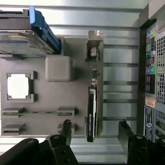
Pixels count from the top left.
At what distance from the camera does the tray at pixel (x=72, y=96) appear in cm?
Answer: Approximately 29.3 centimeters.
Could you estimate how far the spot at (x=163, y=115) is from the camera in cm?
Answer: The spot at (x=163, y=115) sits about 21.7 centimeters away.
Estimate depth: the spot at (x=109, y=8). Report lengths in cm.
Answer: It's about 29.1 centimeters away.
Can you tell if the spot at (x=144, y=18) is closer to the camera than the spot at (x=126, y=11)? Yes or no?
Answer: yes
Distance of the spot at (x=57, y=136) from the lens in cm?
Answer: The spot at (x=57, y=136) sits about 10.4 centimeters away.
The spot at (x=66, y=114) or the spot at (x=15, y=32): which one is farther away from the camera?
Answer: The spot at (x=66, y=114) sits farther back.
